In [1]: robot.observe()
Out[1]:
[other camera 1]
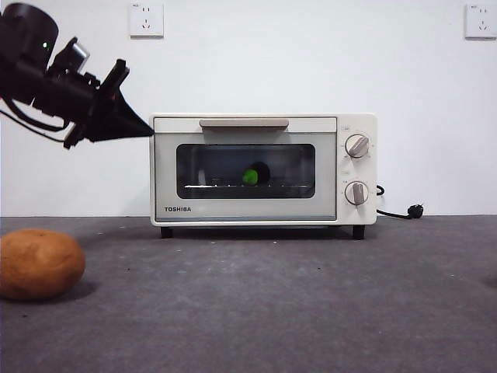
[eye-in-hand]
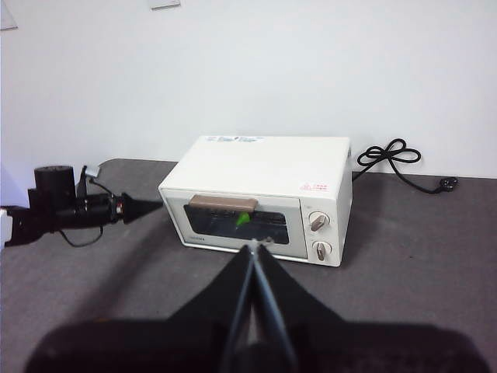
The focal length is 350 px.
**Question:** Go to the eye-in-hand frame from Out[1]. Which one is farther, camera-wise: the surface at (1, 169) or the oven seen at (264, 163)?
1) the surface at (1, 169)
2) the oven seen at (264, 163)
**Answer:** 1

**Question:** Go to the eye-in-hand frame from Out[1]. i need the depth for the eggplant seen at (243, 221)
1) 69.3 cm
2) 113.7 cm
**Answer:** 1

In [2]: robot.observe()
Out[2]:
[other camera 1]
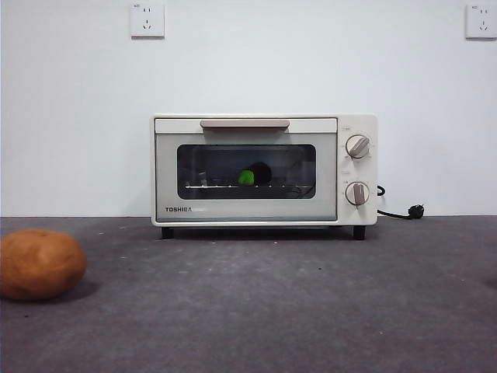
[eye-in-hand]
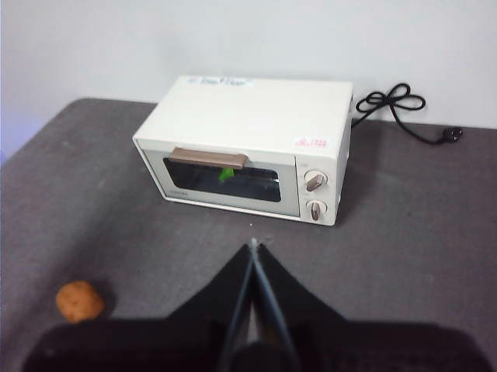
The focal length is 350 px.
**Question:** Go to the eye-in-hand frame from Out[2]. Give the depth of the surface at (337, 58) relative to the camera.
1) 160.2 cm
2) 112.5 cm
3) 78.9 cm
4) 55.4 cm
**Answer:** 3

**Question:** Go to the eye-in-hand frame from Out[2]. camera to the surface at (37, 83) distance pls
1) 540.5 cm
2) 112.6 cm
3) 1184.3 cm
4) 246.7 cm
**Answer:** 2

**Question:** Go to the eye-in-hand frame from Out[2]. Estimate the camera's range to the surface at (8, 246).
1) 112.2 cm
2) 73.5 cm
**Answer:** 2

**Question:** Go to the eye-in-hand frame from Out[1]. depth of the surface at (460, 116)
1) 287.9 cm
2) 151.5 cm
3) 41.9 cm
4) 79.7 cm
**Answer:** 4

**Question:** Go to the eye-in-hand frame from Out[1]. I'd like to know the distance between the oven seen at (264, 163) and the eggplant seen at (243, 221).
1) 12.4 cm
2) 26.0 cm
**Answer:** 1

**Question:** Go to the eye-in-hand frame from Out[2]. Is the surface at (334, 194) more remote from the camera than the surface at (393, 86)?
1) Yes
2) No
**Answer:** 2

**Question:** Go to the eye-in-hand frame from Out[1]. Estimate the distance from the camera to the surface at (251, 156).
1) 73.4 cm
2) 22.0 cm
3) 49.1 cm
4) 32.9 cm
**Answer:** 1

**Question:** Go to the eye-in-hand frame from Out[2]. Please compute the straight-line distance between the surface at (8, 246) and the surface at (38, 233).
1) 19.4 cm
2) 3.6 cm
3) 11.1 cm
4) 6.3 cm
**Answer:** 4

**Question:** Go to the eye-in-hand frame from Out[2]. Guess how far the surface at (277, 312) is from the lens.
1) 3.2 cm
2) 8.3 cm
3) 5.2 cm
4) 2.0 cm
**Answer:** 2

